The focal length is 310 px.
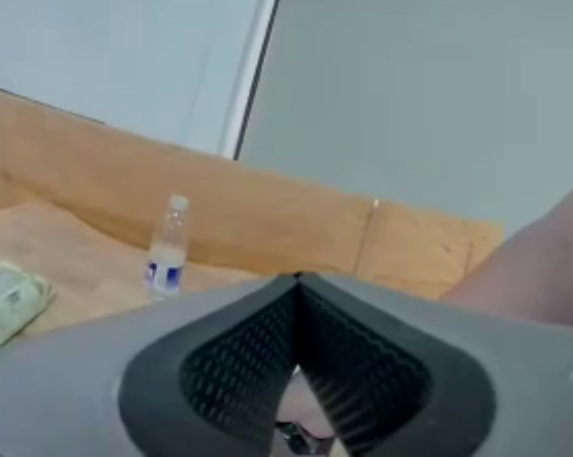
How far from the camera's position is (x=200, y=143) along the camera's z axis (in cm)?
83.4

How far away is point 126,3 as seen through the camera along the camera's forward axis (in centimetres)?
73.0

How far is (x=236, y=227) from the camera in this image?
840 mm

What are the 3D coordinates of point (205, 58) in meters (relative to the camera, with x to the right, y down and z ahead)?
(-0.240, -0.465, 0.770)

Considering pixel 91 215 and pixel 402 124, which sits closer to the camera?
pixel 91 215

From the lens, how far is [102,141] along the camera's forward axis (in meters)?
0.796

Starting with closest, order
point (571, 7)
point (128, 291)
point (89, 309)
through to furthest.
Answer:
point (89, 309) → point (128, 291) → point (571, 7)

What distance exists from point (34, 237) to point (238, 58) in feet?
2.295

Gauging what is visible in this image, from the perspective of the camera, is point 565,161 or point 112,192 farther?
point 565,161

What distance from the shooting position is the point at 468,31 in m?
0.855

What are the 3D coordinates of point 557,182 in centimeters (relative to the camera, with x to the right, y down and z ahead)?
(108.9, -11.0, 101.1)

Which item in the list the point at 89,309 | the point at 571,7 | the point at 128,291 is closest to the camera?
the point at 89,309

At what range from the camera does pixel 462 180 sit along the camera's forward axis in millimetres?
1019

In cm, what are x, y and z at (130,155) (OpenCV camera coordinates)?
(-43.2, -18.1, 80.0)

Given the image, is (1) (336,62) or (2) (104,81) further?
(1) (336,62)

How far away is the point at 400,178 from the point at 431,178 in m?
0.115

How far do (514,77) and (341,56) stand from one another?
0.685m

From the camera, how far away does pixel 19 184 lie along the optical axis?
0.840m

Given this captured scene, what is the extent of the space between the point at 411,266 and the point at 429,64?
68.2 cm

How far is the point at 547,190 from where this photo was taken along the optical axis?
1.022m

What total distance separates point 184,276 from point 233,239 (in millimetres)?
164

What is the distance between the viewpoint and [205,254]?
862 mm

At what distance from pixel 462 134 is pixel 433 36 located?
0.375 m
